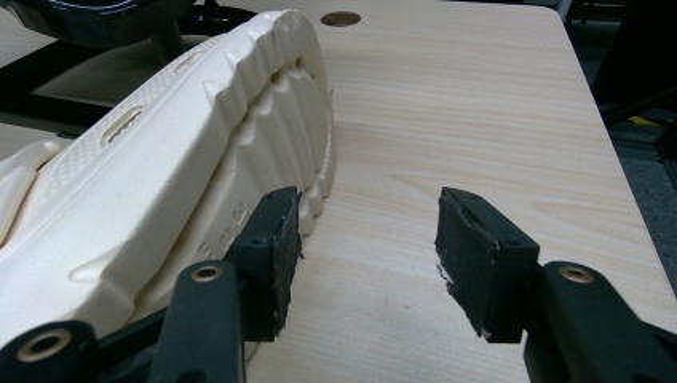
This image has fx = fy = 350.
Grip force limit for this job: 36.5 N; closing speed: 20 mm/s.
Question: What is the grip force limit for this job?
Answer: 36.5 N

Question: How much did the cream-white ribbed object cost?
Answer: Can't tell from the photo.

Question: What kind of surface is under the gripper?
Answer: It is a pale tabletop with a wood-grain pattern.

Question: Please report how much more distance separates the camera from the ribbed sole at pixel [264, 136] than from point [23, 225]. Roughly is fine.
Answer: 0.04 meters.

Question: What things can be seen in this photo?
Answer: A cream-white ribbed object like a shoe sole, two black gripper fingers, a table and some dark equipment behind.

